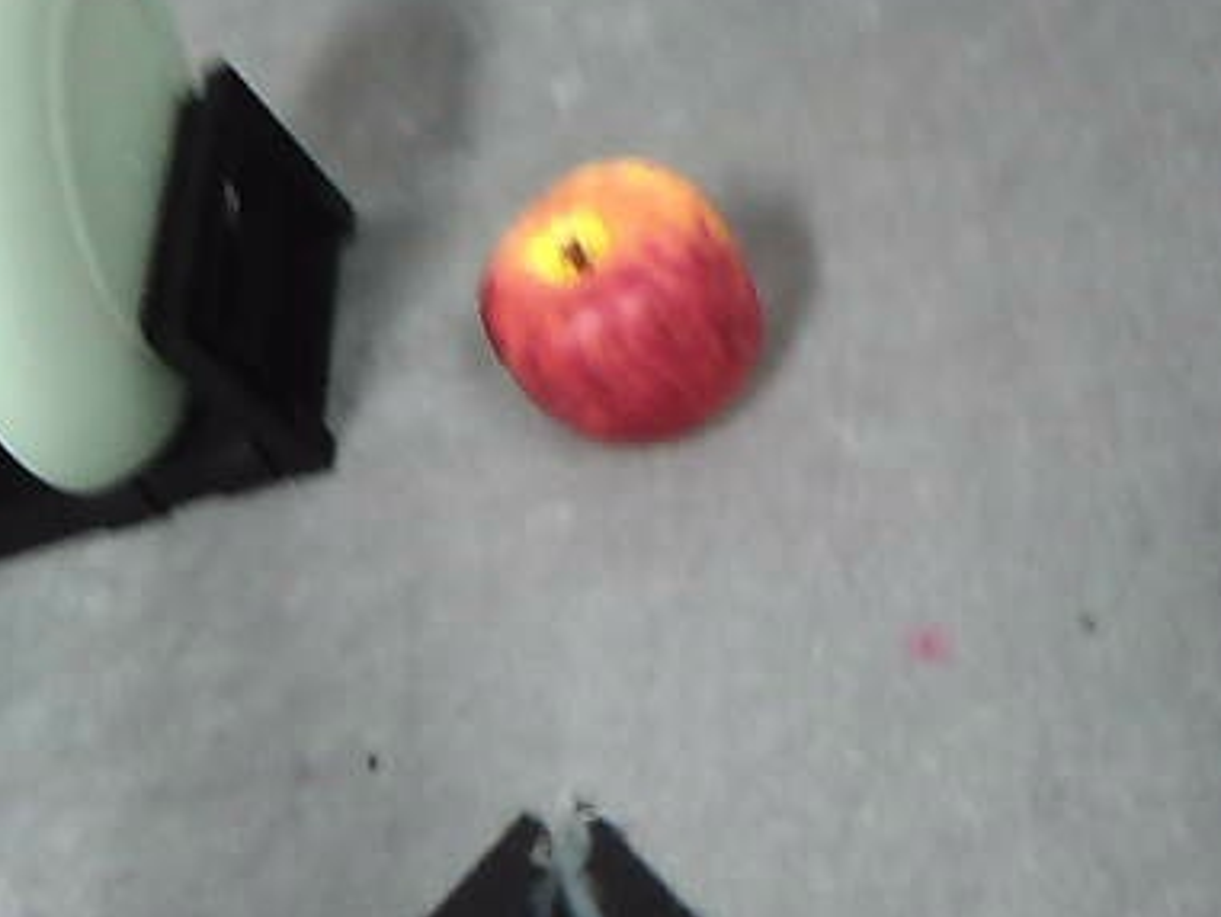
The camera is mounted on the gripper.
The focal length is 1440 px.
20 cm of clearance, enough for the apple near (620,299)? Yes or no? Yes
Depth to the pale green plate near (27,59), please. 0.370 m
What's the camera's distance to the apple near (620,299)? 0.369 m
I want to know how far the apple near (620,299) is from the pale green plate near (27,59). 0.163 m
